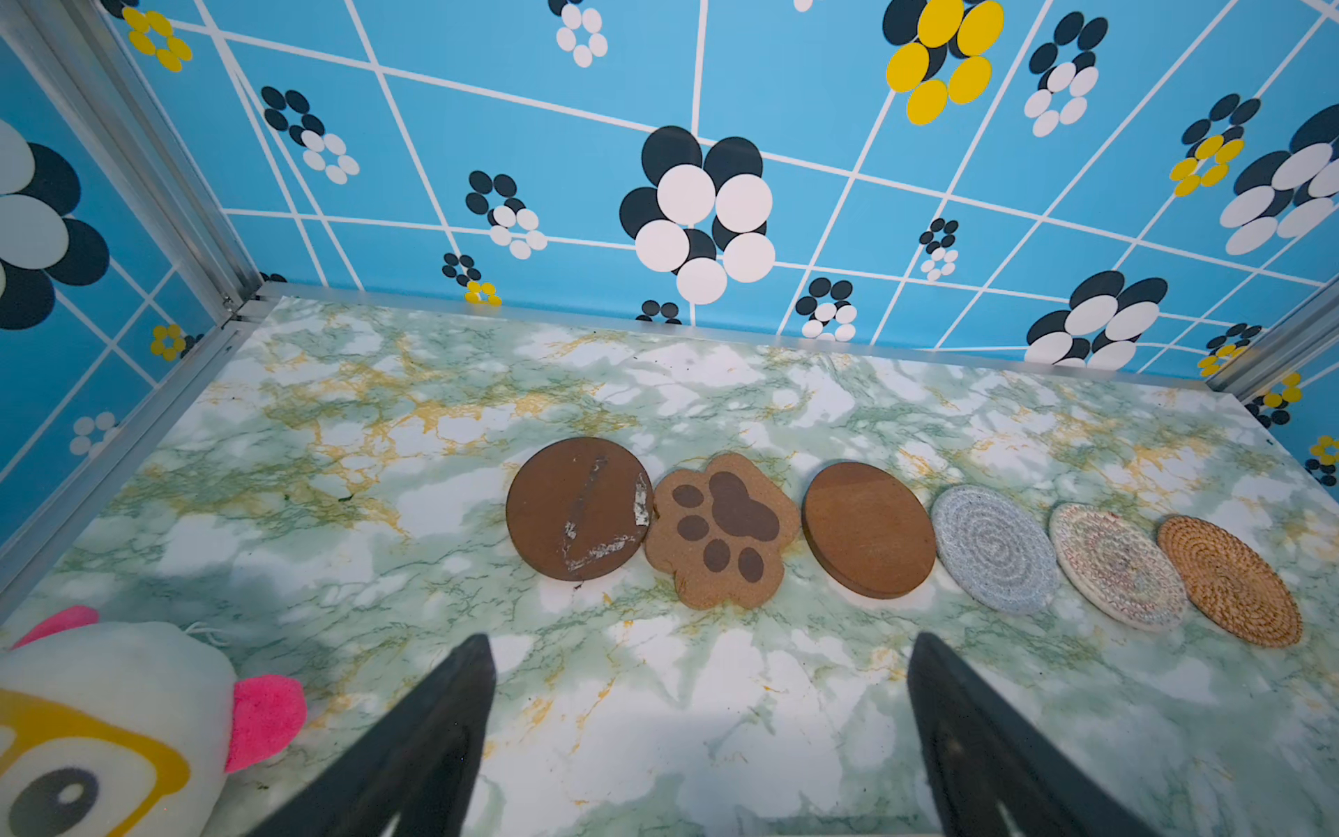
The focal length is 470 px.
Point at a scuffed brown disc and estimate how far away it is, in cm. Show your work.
Pixel: (579, 498)
Edge pixels: (506, 509), (650, 509)
Apparent size = 650 - 506 = 144 px
Real size ≈ 11.0 cm
Distance = focal length · real size / apparent size = 470 · 11.0 / 144 = 35.9 cm
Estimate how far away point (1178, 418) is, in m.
0.552
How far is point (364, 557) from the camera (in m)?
0.334
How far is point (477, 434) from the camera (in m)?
0.407
